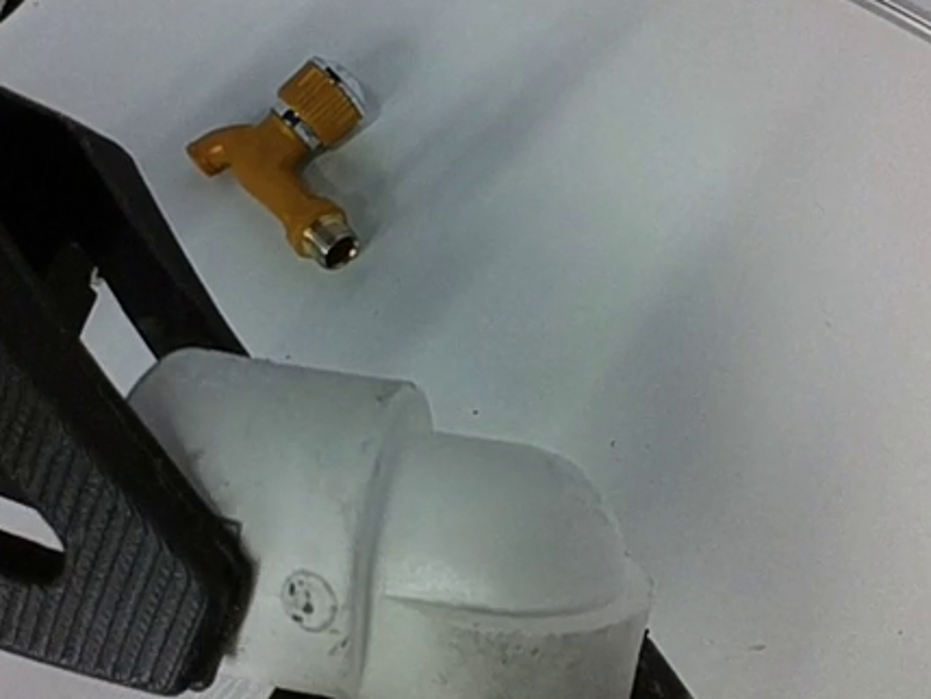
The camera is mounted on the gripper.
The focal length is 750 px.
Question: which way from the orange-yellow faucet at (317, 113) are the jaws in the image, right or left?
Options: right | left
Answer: right

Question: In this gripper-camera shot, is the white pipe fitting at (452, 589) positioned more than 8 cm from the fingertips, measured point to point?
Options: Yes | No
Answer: No

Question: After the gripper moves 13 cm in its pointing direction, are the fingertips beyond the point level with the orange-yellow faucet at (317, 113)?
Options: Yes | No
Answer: No

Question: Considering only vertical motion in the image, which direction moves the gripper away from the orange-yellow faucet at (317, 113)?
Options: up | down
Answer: down

